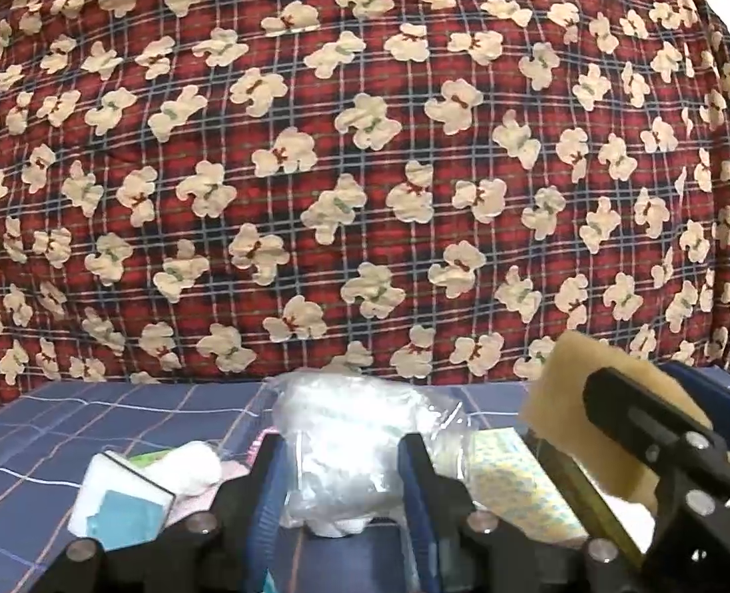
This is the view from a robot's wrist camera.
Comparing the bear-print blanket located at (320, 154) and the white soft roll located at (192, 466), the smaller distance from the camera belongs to the white soft roll.
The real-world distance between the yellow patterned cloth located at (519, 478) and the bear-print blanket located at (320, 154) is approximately 398 mm.
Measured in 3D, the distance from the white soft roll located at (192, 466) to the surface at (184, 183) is 356 mm.
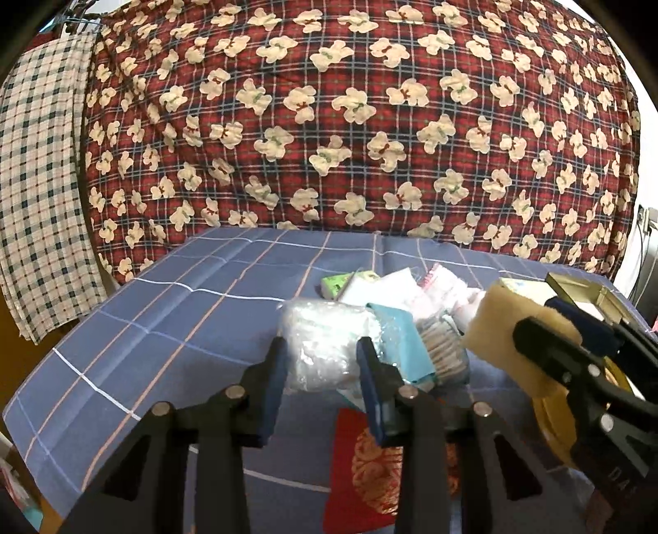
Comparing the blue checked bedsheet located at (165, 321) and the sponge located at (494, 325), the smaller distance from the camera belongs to the sponge.
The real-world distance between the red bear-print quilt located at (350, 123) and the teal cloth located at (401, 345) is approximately 391 mm.
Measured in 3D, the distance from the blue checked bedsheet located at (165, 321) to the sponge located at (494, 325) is 301 mm.
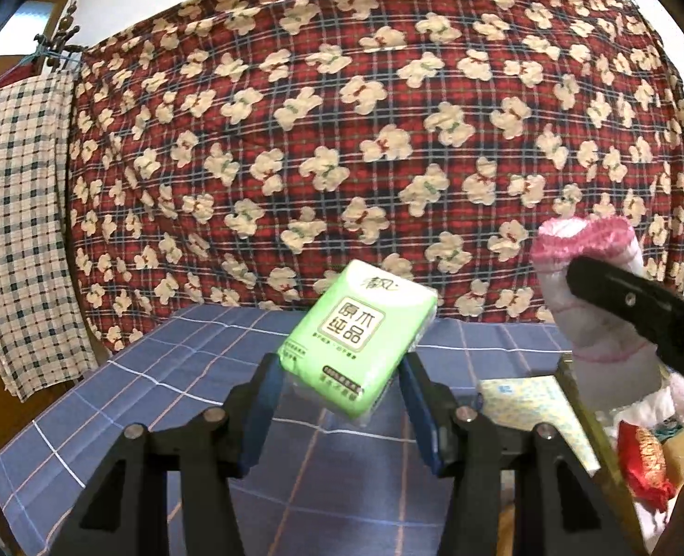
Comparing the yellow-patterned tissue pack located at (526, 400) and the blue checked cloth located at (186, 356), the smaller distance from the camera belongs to the yellow-patterned tissue pack.
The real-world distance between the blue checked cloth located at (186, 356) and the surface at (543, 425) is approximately 436 mm.
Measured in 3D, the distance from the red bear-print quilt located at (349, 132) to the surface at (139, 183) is 469 mm.
